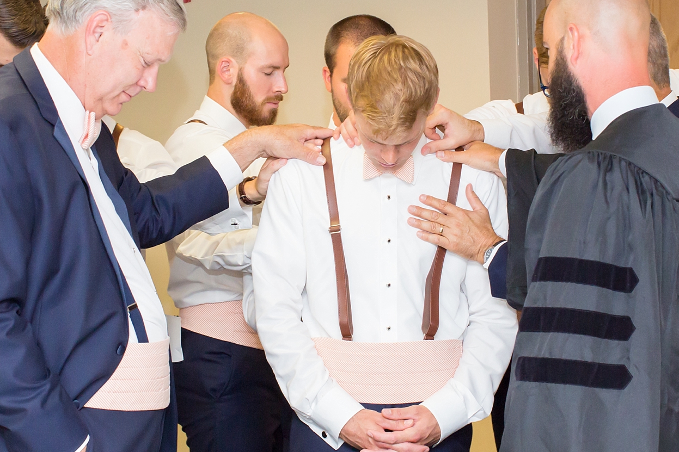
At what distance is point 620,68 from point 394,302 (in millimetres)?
757

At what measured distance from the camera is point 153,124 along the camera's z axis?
4.26 meters

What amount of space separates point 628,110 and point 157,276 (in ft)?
9.45

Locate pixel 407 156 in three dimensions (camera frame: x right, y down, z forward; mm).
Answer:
(165, -167, 2312)

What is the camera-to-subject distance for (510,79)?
405 centimetres

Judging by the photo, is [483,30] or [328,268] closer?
[328,268]

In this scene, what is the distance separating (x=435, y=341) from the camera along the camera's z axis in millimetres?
2284

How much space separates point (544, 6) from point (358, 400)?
2470 mm

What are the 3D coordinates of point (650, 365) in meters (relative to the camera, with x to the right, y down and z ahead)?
(0.53, 0.24, 1.61)

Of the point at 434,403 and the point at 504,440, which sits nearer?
the point at 504,440

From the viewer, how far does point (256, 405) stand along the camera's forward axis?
2953 millimetres

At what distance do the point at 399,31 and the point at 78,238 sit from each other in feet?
7.93

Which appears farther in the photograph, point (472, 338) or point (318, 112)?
point (318, 112)

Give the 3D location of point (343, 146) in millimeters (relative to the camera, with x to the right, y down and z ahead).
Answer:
(10, -197, 2372)

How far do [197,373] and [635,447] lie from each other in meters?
1.63

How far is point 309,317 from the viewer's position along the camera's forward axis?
2333 mm

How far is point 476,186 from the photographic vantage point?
7.78 ft

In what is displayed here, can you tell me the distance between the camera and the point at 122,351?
189cm

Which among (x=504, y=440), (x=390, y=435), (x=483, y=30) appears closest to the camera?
(x=504, y=440)

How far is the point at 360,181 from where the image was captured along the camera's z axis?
232 centimetres

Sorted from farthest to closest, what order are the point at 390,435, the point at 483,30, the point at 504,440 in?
the point at 483,30 → the point at 390,435 → the point at 504,440

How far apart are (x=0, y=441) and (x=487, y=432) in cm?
258

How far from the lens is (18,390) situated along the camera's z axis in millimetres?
1710
